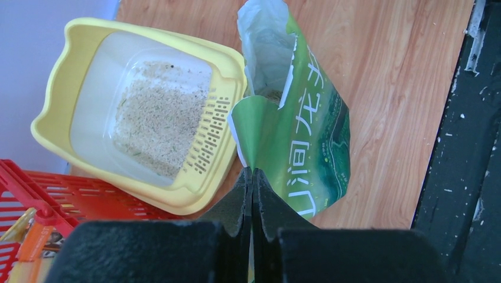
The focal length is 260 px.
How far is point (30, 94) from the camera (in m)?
0.533
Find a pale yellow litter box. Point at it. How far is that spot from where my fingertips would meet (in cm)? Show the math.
Where the fingertips would meet: at (252, 174), depth ≈ 14.9 cm
Pale yellow litter box: at (110, 45), depth ≈ 50.9 cm
Forward = object depth - fingertip depth = 50.9 - 14.9 = 36.0 cm
Right of the fingertips ≈ -29.1 cm
Down from the fingertips ≈ -21.6 cm
Total distance = sqrt(forward^2 + right^2 + down^2) = sqrt(36.0^2 + (-29.1)^2 + (-21.6)^2) = 51.1 cm
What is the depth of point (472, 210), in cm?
33.7
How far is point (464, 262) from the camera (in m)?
0.333
